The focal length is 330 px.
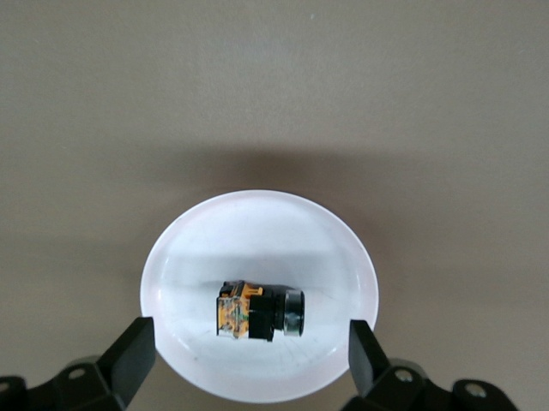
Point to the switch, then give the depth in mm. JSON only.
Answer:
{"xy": [257, 312], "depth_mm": 247}

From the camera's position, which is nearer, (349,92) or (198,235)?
(349,92)

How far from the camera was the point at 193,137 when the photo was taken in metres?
0.245

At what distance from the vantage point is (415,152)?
0.246 metres

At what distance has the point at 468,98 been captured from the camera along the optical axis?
0.774 ft

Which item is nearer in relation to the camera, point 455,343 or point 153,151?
point 153,151

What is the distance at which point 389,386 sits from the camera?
3.92 inches

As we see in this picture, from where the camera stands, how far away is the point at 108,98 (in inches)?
9.36

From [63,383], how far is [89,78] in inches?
8.24

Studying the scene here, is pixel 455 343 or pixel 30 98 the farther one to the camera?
pixel 455 343

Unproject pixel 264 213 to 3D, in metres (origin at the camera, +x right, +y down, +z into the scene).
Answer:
(-0.009, 0.005, 0.254)

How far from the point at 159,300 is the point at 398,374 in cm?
21.3

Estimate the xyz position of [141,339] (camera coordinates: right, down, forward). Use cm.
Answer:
(-5.5, 5.5, 13.6)

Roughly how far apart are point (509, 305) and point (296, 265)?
183mm

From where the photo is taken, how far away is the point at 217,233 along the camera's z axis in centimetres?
26.0

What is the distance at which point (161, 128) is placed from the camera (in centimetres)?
24.3

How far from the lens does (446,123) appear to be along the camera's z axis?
24.0 cm

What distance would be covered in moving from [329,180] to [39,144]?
0.721ft
